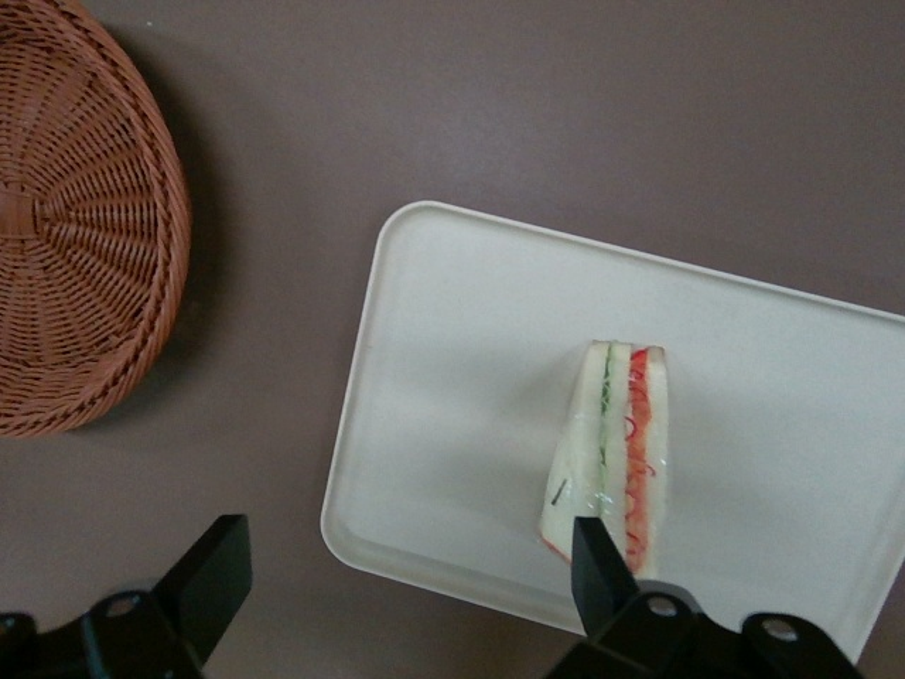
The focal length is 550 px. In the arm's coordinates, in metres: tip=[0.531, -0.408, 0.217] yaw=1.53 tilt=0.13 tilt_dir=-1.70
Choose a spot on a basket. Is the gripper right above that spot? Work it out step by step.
Basket: pixel (92, 184)
Spot straight below the gripper: (477, 376)
Offset right in the image ≈ -0.259 m
Offset up in the image ≈ 0.131 m
Image right, in the arm's axes = (cos(yaw), sin(yaw)) = (cos(1.53), sin(1.53)) = (0.041, 0.999)
Image up, in the arm's axes = (-sin(yaw), cos(yaw)) = (-0.999, 0.041)
Move = offset right × image right + offset up × image up = -0.259 × (0.041, 0.999) + 0.131 × (-0.999, 0.041) = (-0.141, -0.253) m
Goal = tip + move = (0.531, -0.408) + (-0.141, -0.253) = (0.390, -0.661) m
Distance to move = √((-0.141)² + (-0.253)²) = 0.290 m
Lined up (within 0.02 m)? 0.290 ≥ 0.02, so no
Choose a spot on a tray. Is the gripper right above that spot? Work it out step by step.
Tray: pixel (485, 307)
Spot straight below the gripper: (477, 376)
Offset right in the image ≈ 0.006 m
Offset up in the image ≈ 0.046 m
Image right, in the arm's axes = (cos(yaw), sin(yaw)) = (cos(1.53), sin(1.53)) = (0.041, 0.999)
Image up, in the arm's axes = (-sin(yaw), cos(yaw)) = (-0.999, 0.041)
Move = offset right × image right + offset up × image up = 0.006 × (0.041, 0.999) + 0.046 × (-0.999, 0.041) = (-0.046, 0.008) m
Goal = tip + move = (0.531, -0.408) + (-0.046, 0.008) = (0.485, -0.400) m
Distance to move = √((-0.046)² + 0.008²) = 0.047 m
Lined up (within 0.02 m)? 0.047 ≥ 0.02, so no
